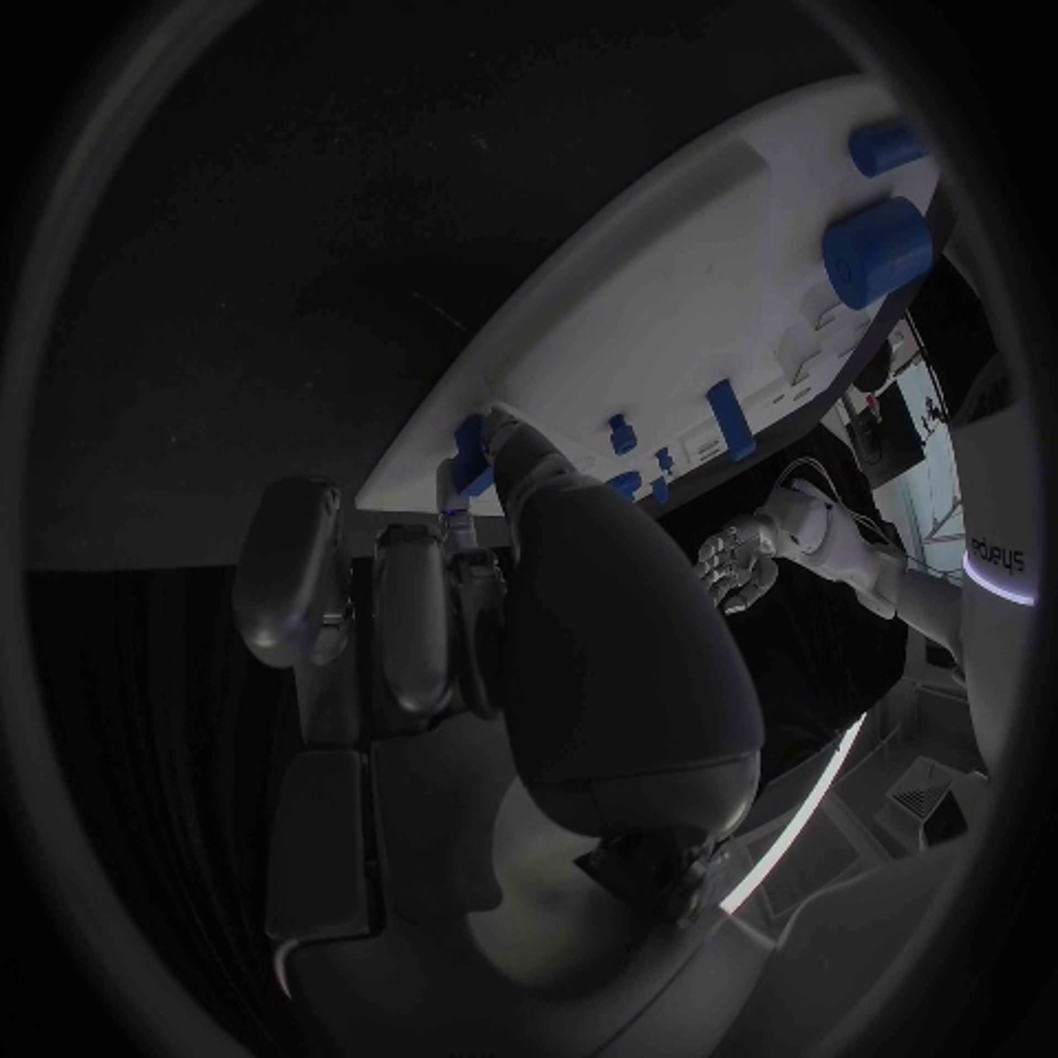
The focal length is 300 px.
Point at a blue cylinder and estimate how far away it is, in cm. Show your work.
Position in the image: (721, 397)
Edges: (716, 385), (746, 454)
Size in the image = √((746 − 716)² + (454 − 385)²) = 75 px
Physical size ≈ 3.7 cm
Depth = focal length × physical size ÷ size in the image = 300 × 3.7 ÷ 75 = 14.8 cm
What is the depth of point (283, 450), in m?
0.113
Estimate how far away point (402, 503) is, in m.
0.183
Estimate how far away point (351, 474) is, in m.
0.151
